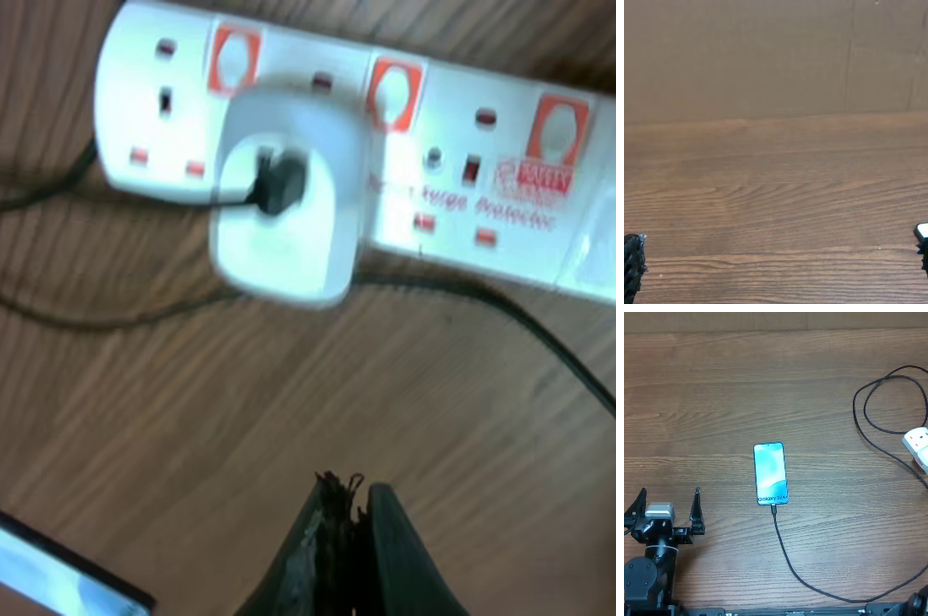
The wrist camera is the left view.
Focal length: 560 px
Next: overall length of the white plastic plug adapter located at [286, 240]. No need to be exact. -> ~0.07 m
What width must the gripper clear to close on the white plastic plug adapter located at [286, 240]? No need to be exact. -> ~0.05 m
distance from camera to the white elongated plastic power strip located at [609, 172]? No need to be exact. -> ~0.18 m
